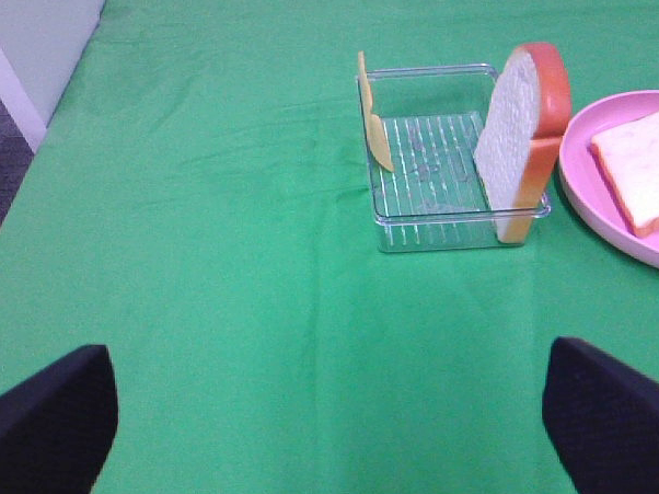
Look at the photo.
Q1. Which way is the plate at (594, 183) from the fingertips, left or right, and how far in centimeters?
A1. Just about 24.0 centimeters right.

Q2. How far does the arm still need to advance before the fingertips are even with the plate at (594, 183) in centimeters?
A2. The plate at (594, 183) is 36.3 centimeters ahead.

